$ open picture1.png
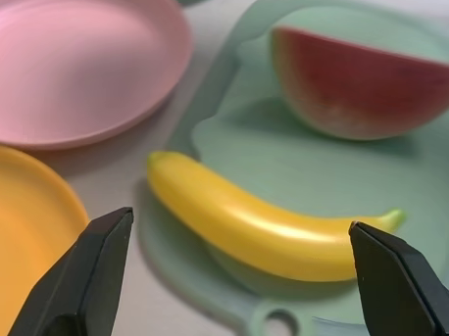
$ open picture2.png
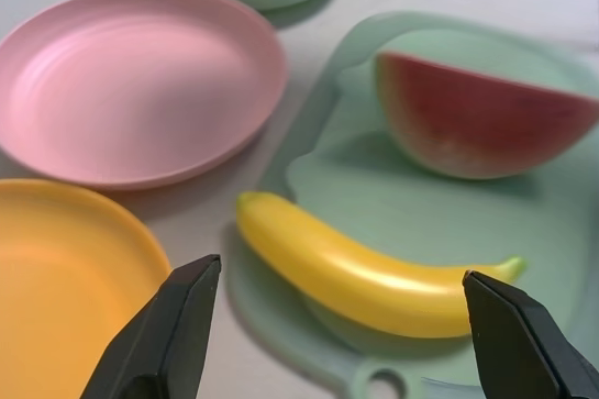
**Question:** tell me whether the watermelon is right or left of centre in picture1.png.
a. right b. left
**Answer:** a

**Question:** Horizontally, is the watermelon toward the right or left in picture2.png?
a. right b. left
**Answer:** a

